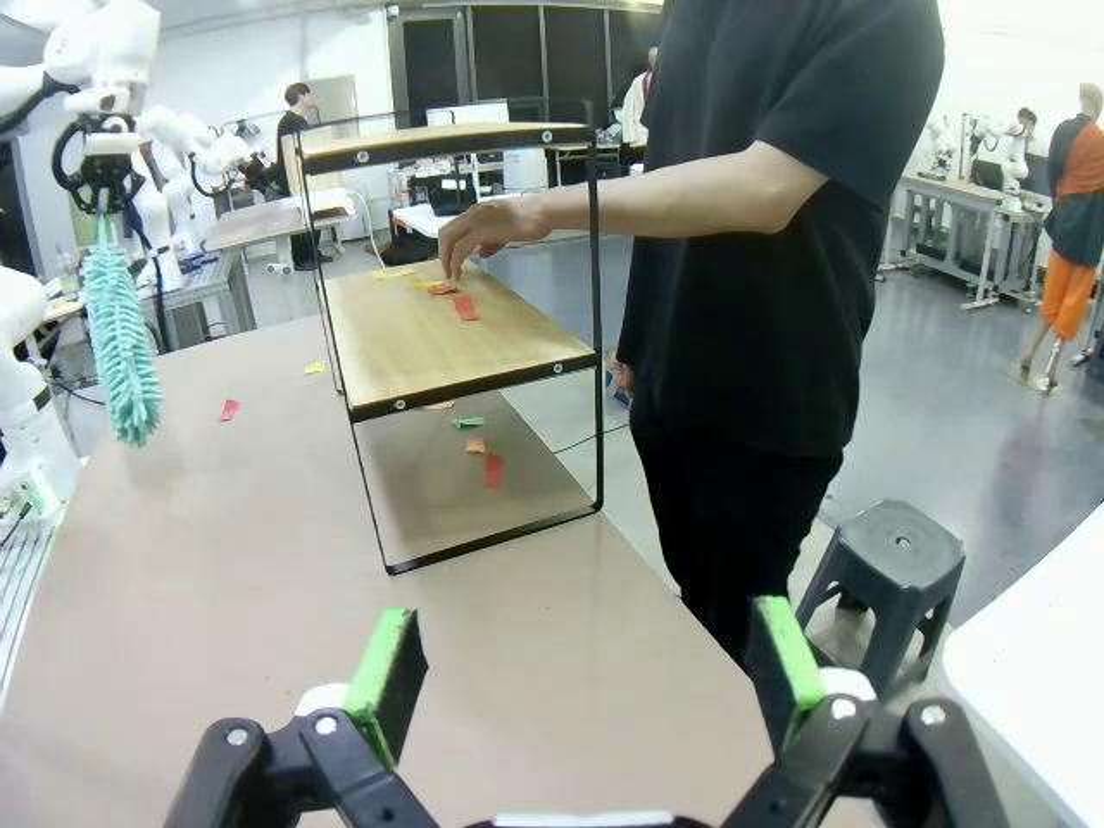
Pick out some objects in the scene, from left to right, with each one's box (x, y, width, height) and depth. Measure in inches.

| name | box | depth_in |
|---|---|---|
| metal workbench | [141, 254, 114, 96] | 80.7 |
| red paper scrap | [485, 454, 19, 34] | 25.9 |
| gray plastic stool | [797, 500, 167, 197] | 41.7 |
| metal workbench | [899, 176, 145, 134] | 161.3 |

